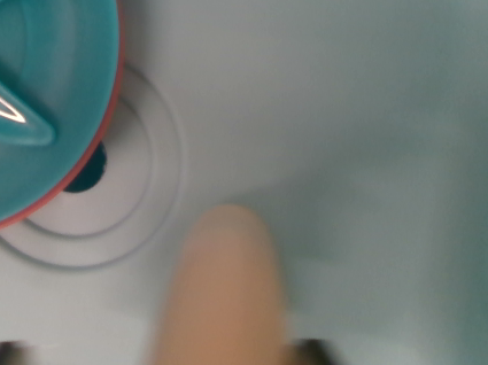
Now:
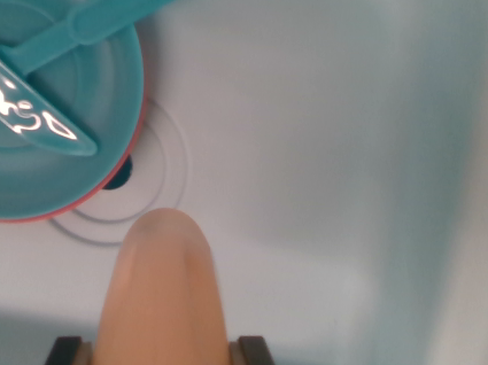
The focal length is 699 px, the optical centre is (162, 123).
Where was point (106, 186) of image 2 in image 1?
[68, 187]
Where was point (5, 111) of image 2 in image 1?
out of view
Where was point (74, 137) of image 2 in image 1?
[21, 119]
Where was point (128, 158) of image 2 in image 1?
[98, 149]
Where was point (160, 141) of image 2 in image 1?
[144, 125]
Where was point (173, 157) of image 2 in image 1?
[163, 148]
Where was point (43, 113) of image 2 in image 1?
out of view
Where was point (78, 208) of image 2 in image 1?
[31, 218]
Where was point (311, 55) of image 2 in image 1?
[356, 2]
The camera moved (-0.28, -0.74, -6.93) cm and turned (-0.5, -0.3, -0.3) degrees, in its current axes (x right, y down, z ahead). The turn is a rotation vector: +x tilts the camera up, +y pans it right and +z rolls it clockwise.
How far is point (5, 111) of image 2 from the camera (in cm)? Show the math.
Same point in image 1: out of view, so can't triangulate
Depth by eye ≈ 23.9 cm
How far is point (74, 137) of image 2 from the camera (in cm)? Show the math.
Same point in image 1: (21, 119)
Lens distortion: small
Corrected for the turn = (21, 119) rotated by (0.5, 0.3, 0.3) degrees = (25, 112)
Shift in x = 25 − 74 = -49 px
Pixels from centre = 25 − 162 = -137 px
Depth = (focal length × move right − pixels from centre × move ahead) ÷ shift = (699 × (-0.28) − (-137) × (-6.93)) ÷ (-49) = (-195.72 − 949.41) ÷ (-49) = -1145.13 ÷ (-49) = 23.4 cm
